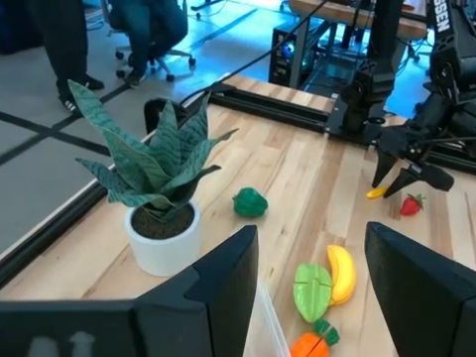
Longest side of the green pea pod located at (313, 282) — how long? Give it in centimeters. 7.5 cm
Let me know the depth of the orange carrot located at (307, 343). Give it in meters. 0.362 m
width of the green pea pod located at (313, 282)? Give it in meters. 0.048 m
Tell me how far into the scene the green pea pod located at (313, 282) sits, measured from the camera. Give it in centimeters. 42.1 cm
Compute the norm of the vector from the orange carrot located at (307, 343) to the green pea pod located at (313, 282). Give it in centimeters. 7.9 cm
